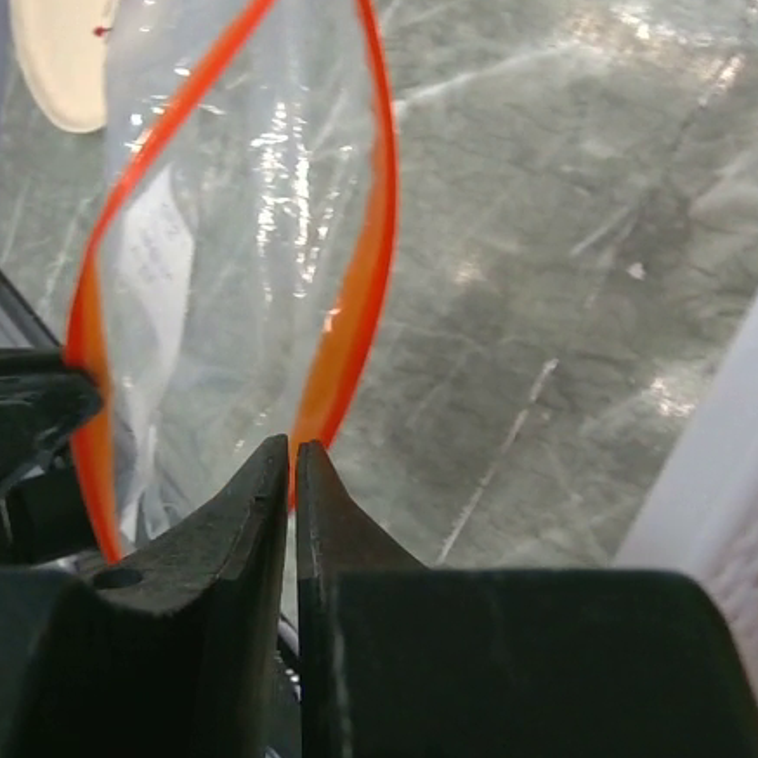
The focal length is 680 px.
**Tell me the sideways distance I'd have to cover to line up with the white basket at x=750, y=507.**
Right 8.4 cm.

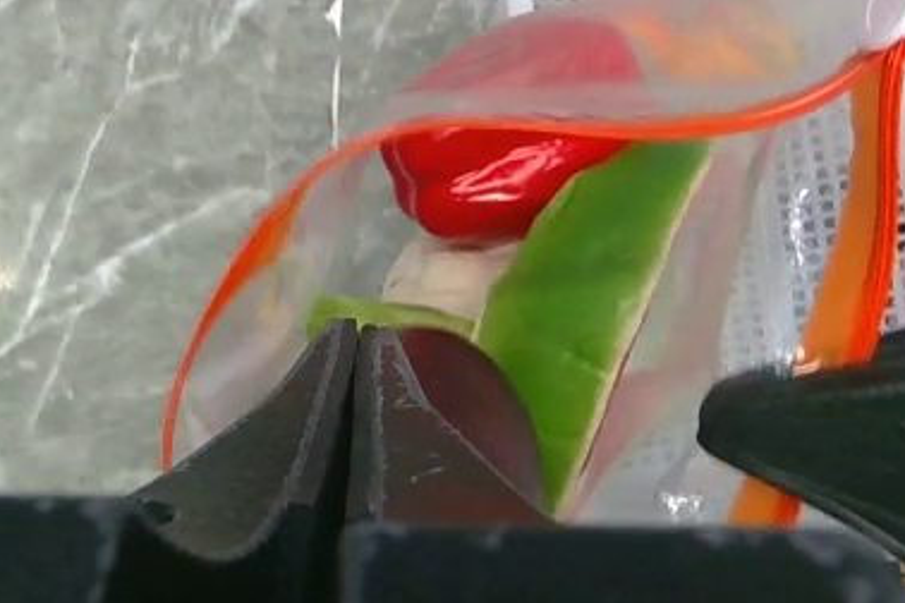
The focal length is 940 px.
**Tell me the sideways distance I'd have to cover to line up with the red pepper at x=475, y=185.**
Right 2.8 cm.

